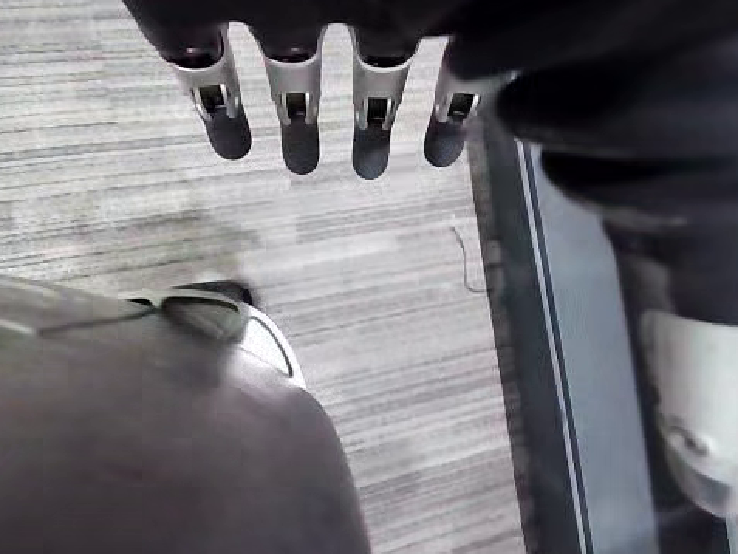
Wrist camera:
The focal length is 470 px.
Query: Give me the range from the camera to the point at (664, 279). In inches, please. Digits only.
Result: 3.1
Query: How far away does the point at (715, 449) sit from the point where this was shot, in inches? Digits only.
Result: 3.8
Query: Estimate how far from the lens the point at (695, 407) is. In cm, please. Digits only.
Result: 9.3
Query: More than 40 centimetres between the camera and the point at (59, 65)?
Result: Yes
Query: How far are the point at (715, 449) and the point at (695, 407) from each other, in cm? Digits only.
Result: 1.2
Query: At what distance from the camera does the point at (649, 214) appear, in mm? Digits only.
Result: 71
